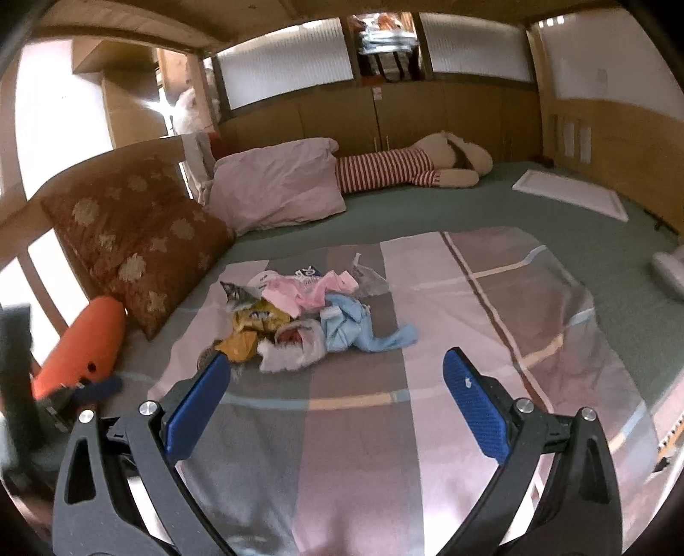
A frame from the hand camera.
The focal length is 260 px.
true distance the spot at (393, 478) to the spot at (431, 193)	0.870 m
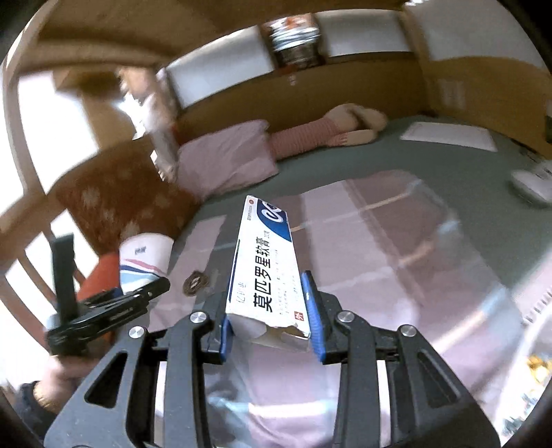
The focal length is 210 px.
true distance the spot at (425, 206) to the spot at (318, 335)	0.488 m
